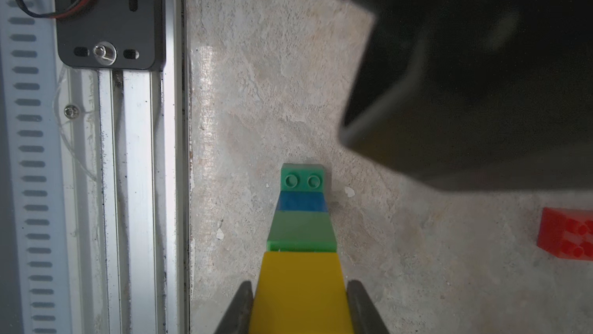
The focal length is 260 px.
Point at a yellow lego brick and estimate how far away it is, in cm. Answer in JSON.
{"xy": [301, 325], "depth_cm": 7.5}
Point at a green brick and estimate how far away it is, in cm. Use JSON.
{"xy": [301, 178], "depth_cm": 19.4}
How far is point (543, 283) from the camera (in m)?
0.223
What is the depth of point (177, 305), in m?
0.223
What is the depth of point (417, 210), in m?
0.215
